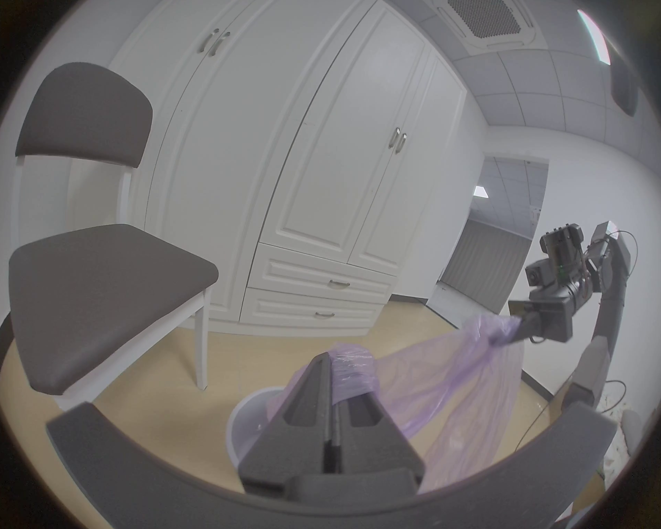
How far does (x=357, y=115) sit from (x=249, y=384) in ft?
3.510

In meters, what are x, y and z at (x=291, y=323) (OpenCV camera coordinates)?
(-0.185, 0.279, 0.821)

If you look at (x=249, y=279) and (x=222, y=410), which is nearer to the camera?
(x=222, y=410)

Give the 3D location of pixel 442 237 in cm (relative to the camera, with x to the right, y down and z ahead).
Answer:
(139.6, -34.0, 199.4)

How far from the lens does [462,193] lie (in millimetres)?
1863

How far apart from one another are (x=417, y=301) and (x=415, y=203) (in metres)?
1.851

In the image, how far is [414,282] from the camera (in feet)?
6.831

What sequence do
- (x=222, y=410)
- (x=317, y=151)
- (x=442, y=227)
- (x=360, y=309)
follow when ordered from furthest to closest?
(x=442, y=227), (x=360, y=309), (x=317, y=151), (x=222, y=410)

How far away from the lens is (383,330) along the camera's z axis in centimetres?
129.4

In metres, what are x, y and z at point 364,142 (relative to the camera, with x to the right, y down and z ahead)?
(0.133, -0.478, 0.617)

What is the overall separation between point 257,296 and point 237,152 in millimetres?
527

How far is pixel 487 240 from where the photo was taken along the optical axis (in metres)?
4.459

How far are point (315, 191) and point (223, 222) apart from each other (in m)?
0.338

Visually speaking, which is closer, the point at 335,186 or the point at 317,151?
the point at 317,151

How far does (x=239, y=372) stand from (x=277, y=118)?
891mm

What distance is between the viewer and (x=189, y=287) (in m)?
0.252

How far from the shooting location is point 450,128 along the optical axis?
752 millimetres

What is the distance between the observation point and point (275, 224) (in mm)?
611

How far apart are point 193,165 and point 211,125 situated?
5.24 inches

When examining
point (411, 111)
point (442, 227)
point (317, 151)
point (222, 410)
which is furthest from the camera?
point (442, 227)

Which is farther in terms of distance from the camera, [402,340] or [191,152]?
[402,340]

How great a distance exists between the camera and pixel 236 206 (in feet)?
1.738

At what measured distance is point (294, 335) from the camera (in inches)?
34.11
